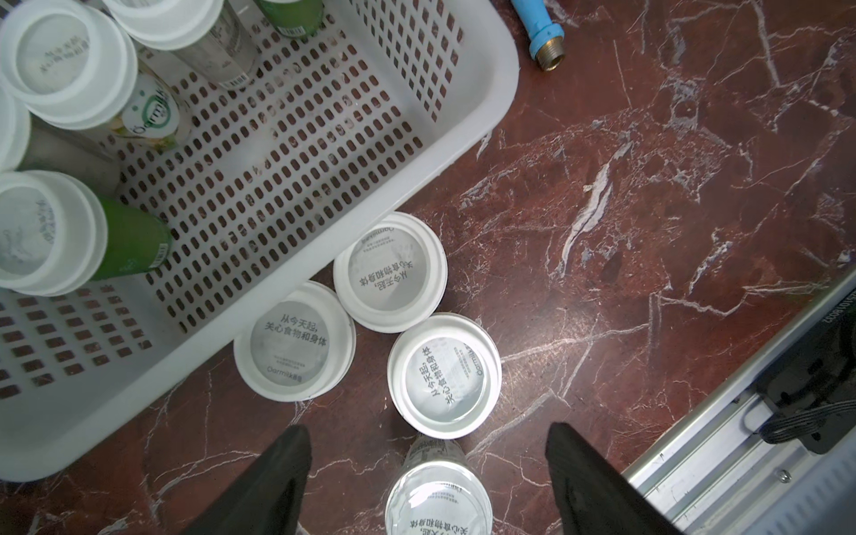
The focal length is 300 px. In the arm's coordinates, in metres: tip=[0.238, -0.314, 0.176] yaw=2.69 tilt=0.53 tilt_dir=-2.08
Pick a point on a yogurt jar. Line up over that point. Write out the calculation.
Yogurt jar: pixel (444, 368)
Where the gripper would land: (422, 360)
Offset right in the image ≈ 0.014 m
Offset up in the image ≈ -0.006 m
Image right, in the arm's axes = (cos(yaw), sin(yaw)) = (cos(2.69), sin(2.69)) = (-0.900, 0.436)
Image up, in the arm's axes = (-sin(yaw), cos(yaw)) = (-0.436, -0.900)
Move = offset right × image right + offset up × image up = 0.014 × (-0.900, 0.436) + (-0.006) × (-0.436, -0.900) = (-0.010, 0.012) m
New position = tip + move = (0.238, -0.314) + (-0.010, 0.012) = (0.228, -0.302) m
Length of the move = √((-0.010)² + 0.012²) = 0.016 m
Lined up to begin with (within 0.02 m)? 0.016 < 0.02, so yes
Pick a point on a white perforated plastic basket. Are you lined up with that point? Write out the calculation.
White perforated plastic basket: pixel (367, 104)
Where the gripper would land: (422, 360)
Offset right in the image ≈ -0.045 m
Offset up in the image ≈ 0.192 m
Image right, in the arm's axes = (cos(yaw), sin(yaw)) = (cos(2.69), sin(2.69)) = (-0.900, 0.436)
Image up, in the arm's axes = (-sin(yaw), cos(yaw)) = (-0.436, -0.900)
Move = offset right × image right + offset up × image up = -0.045 × (-0.900, 0.436) + 0.192 × (-0.436, -0.900) = (-0.043, -0.192) m
New position = tip + move = (0.238, -0.314) + (-0.043, -0.192) = (0.195, -0.506) m
Length of the move = √((-0.043)² + (-0.192)²) = 0.197 m
Lined up (within 0.02 m)? 0.197 ≥ 0.02, so no
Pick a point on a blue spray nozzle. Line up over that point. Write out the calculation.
Blue spray nozzle: pixel (545, 32)
Where the gripper would land: (422, 360)
Offset right in the image ≈ 0.103 m
Offset up in the image ≈ 0.237 m
Image right, in the arm's axes = (cos(yaw), sin(yaw)) = (cos(2.69), sin(2.69)) = (-0.900, 0.436)
Image up, in the arm's axes = (-sin(yaw), cos(yaw)) = (-0.436, -0.900)
Move = offset right × image right + offset up × image up = 0.103 × (-0.900, 0.436) + 0.237 × (-0.436, -0.900) = (-0.196, -0.168) m
New position = tip + move = (0.238, -0.314) + (-0.196, -0.168) = (0.042, -0.482) m
Length of the move = √((-0.196)² + (-0.168)²) = 0.258 m
Lined up to begin with (within 0.02 m)? 0.258 ≥ 0.02, so no
